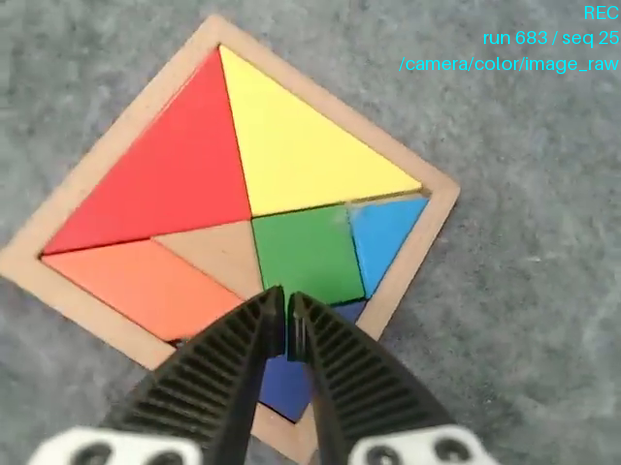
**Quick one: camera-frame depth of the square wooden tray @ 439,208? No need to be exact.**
179 mm

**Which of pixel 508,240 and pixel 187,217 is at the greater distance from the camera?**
pixel 508,240

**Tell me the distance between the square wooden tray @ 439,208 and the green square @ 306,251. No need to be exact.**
57 mm

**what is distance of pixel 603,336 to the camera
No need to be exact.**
187 mm

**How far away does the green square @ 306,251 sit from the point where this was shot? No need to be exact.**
169 mm

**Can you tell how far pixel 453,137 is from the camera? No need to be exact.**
194 mm

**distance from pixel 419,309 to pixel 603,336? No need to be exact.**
82 mm

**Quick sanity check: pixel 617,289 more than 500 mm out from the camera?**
no

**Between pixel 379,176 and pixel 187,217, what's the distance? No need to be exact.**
77 mm

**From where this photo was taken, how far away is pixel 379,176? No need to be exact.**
178 mm

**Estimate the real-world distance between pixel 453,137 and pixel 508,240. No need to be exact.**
50 mm

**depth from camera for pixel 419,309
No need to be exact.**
176 mm

